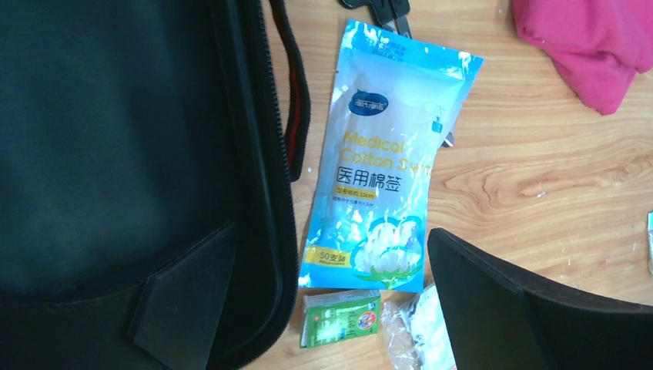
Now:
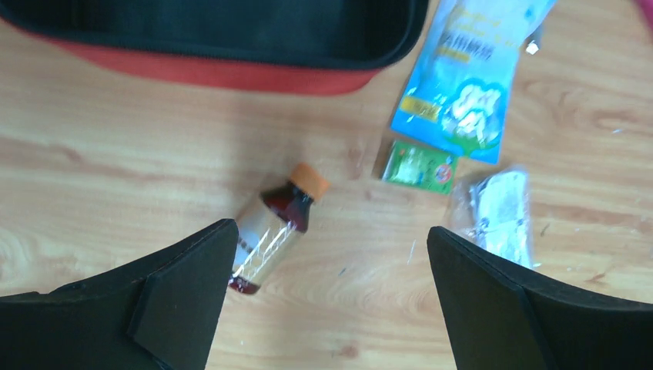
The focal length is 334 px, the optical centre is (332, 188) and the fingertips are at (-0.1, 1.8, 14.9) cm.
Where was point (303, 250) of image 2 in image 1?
out of view
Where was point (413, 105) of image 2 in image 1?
[318, 256]
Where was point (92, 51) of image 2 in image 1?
out of view
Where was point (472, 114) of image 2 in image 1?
[388, 251]
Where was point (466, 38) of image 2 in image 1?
[366, 170]
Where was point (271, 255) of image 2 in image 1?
out of view
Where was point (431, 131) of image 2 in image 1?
[346, 276]
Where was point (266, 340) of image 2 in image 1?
out of view
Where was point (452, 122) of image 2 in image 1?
[368, 262]
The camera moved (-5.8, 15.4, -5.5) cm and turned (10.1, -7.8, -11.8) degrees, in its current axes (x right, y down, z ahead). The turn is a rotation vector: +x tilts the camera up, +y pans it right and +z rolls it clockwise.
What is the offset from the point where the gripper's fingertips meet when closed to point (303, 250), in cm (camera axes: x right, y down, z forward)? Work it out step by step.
Match in image 1: out of view, so can't triangulate
Depth by eye ≈ 27.7 cm
Right of the camera = (x - centre x) * depth / focal length = (303 - 332) * 27.7 / 334 = -2.4 cm
Down from the camera = (y - centre y) * depth / focal length = (250 - 188) * 27.7 / 334 = 5.1 cm
From the fingertips = (right, down, depth) - fingertips = (-2.4, 5.1, 27.7) - (-0.1, 1.8, 14.9) = (-2.3, 3.3, 12.8) cm
Between the fingers? no
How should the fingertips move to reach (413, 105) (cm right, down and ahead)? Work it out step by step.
Match in image 1: (318, 256)
Lens distortion: small
Corrected for the turn = (318, 256) rotated by (-10.1, 7.8, 11.8) degrees = (343, 320)
Shift in y = 320 - 105 = 215 px
Pixels from centre = 320 - 188 = 132 px
Depth = (focal length * move down - pixels from centre * move ahead) / shift = (334 * 15.4 - 132 * (-5.5)) / 215 = (5143.6 - (-726)) / 215 = 5869.6 / 215 = 27.3 cm
Right of the camera = (x - centre x) * depth / focal length = (413 - 332) * 27.3 / 334 = 6.6 cm
Down from the camera = (y - centre y) * depth / focal length = (105 - 188) * 27.3 / 334 = -6.8 cm
From the fingertips = (right, down, depth) - fingertips = (6.6, -6.8, 27.3) - (-0.1, 1.8, 14.9) = (6.7, -8.6, 12.4) cm
Between the fingers? no
